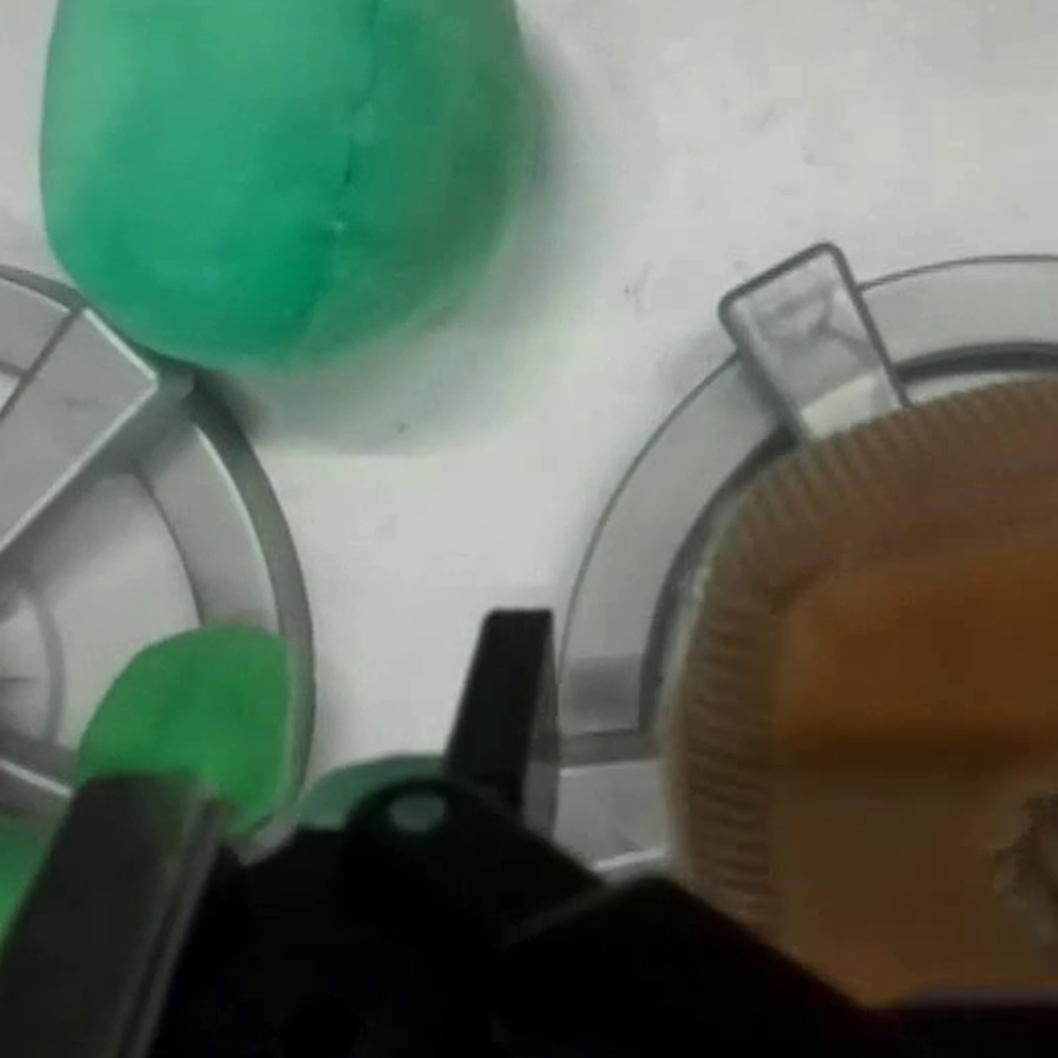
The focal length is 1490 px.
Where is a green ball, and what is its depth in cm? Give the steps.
Position in the image: (283, 74)
Edge pixels: (45, 96), (532, 96)
Span in the image = 532 − 45 = 487 px
Real span ≈ 6.0 cm
Distance = focal length × real span / span in the image = 1490 × 6.0 / 487 = 18.4 cm
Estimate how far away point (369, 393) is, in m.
0.234
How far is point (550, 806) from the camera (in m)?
0.142
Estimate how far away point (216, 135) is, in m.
0.177
